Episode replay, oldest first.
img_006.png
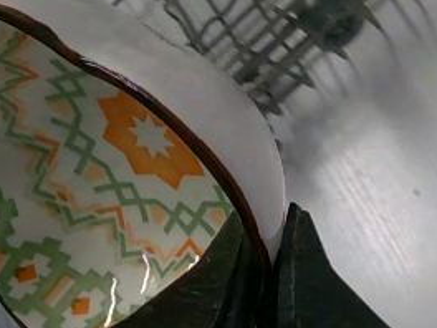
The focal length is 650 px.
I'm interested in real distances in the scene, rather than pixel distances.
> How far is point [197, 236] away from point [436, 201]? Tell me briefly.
Around 10.0 in, point to point.
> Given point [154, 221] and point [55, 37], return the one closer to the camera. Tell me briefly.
Point [55, 37] is nearer the lens.
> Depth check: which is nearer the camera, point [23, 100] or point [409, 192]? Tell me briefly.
Point [23, 100] sits closer.
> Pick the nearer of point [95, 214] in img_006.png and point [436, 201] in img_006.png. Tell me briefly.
Point [95, 214] in img_006.png is in front.
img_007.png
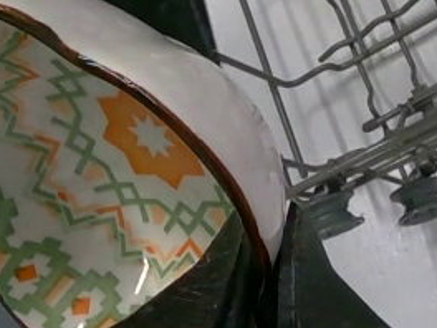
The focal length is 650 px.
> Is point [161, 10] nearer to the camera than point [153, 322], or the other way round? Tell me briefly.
Point [153, 322] is in front.
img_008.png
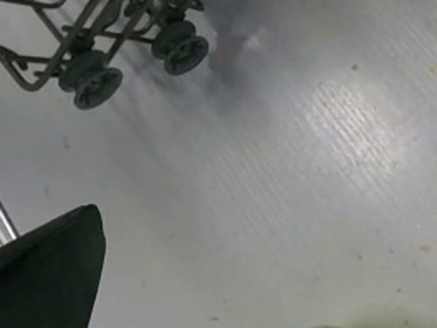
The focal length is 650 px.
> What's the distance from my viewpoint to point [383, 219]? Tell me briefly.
About 13.7 in.
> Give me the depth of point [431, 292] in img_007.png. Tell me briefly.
Looks like 13.9 in.
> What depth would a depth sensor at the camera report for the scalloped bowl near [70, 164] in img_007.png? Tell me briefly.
About 6.7 in from the camera.
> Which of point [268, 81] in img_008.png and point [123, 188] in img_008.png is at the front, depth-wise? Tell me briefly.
Point [268, 81] in img_008.png is in front.
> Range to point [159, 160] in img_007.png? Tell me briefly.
Around 6.4 in.
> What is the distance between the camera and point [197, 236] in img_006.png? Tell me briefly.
Depth: 6.5 in.
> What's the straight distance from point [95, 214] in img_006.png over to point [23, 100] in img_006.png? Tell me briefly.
Around 1.4 in.
